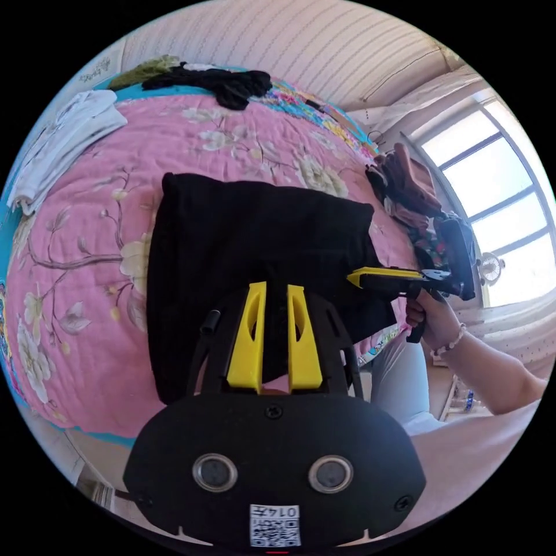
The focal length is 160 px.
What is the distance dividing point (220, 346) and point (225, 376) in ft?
0.052

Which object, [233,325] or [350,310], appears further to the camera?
[350,310]

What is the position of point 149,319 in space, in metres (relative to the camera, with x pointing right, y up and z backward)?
(-0.125, -0.034, -0.124)

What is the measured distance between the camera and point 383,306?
28.8 cm

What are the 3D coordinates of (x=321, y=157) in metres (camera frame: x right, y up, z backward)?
(0.116, 0.348, -0.360)

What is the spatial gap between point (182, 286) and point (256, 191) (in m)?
0.147

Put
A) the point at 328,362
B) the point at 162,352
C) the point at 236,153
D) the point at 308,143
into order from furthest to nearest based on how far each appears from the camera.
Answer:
the point at 308,143 → the point at 236,153 → the point at 162,352 → the point at 328,362

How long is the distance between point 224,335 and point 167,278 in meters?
0.106

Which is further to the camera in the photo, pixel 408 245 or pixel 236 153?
pixel 408 245

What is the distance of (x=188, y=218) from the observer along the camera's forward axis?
148mm

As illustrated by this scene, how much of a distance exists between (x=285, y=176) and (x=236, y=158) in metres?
0.101

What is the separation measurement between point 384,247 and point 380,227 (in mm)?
68

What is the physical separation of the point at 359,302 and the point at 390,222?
40.2cm

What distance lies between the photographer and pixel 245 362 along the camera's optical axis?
0.067m

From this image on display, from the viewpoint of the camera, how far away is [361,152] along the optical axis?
23.87 inches

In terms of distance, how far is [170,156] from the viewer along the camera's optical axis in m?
0.169

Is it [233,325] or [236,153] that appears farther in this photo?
[236,153]

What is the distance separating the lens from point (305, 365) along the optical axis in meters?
0.067

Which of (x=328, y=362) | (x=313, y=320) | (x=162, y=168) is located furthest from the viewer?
(x=162, y=168)

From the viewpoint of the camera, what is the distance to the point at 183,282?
0.459ft

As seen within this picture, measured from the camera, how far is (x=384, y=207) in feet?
1.530

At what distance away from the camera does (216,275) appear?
0.512 feet

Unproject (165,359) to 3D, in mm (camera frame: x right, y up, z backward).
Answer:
(-109, -73, -121)
